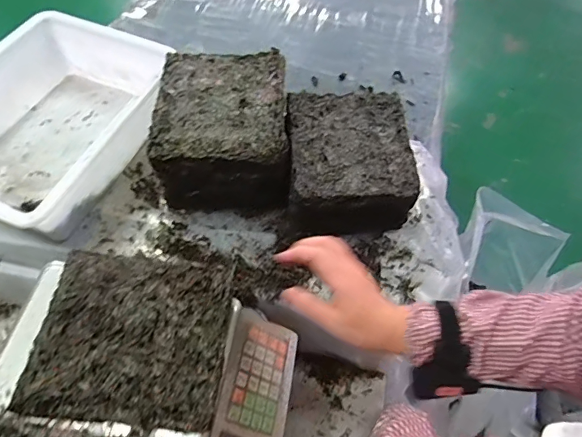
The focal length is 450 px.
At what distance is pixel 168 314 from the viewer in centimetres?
48.4

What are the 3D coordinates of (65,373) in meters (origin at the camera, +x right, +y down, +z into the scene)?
(-0.221, 0.152, 0.444)

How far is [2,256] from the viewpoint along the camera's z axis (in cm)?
68.0

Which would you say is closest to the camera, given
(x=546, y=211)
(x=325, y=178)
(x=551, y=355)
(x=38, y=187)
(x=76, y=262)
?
(x=551, y=355)

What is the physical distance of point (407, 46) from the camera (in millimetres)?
1063

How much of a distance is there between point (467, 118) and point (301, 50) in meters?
1.109

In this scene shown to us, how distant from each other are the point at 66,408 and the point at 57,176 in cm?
40.4

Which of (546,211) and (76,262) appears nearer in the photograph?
(76,262)

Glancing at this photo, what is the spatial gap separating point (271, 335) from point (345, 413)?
239mm

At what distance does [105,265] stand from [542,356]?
0.457m

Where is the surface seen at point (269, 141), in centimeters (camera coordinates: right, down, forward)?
(-2.8, -10.2, 59.8)

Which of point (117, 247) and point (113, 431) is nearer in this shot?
point (113, 431)

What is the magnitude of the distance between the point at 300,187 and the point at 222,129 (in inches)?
5.14

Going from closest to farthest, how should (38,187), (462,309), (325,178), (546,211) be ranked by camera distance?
(462,309)
(325,178)
(38,187)
(546,211)

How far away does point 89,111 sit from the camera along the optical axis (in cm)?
78.9

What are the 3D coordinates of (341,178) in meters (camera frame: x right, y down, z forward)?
(0.071, -0.056, 0.631)

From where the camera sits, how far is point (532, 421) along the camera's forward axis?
87.0 cm

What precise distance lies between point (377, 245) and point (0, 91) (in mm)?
663

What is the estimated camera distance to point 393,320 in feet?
1.525

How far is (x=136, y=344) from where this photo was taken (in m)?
0.466

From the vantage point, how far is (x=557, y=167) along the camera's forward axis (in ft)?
5.985

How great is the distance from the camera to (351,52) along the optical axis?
1.034 metres

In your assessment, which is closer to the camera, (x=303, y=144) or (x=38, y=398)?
(x=38, y=398)
